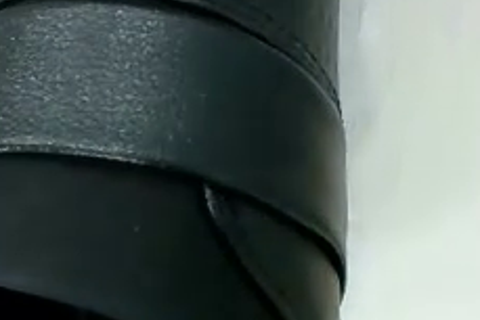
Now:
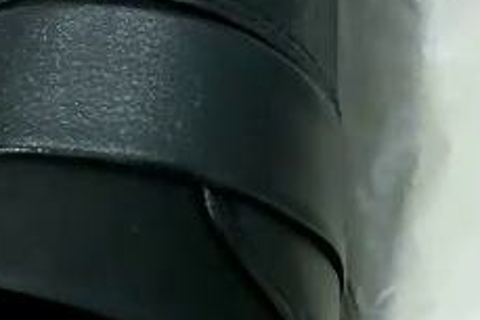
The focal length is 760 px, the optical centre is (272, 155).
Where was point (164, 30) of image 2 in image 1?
[166, 29]
